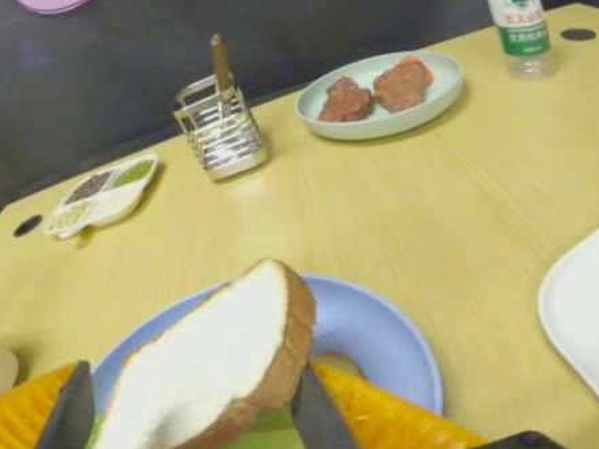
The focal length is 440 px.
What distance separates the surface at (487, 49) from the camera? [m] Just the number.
0.597
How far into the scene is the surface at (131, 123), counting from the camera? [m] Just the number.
0.823
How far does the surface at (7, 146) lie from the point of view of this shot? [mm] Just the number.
809
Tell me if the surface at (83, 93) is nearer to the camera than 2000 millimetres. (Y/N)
Y
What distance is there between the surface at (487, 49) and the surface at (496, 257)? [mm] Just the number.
482
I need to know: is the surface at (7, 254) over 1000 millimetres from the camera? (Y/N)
N
